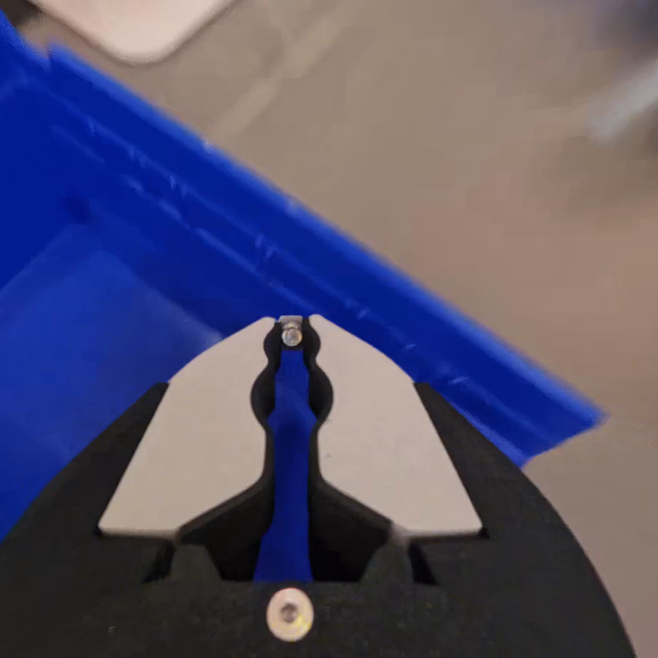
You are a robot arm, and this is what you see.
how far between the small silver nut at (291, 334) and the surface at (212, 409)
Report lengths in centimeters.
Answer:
About 4.8 cm apart.
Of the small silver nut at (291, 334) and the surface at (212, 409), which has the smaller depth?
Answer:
Pretty sure it's the surface at (212, 409).
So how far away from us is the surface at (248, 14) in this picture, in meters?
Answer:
0.305 m.
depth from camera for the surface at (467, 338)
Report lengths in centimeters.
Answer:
Roughly 13.1 cm from the viewpoint.
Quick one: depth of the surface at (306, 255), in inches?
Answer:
5.7 in, roughly.
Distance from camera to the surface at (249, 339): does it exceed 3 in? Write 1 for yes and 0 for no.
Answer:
1
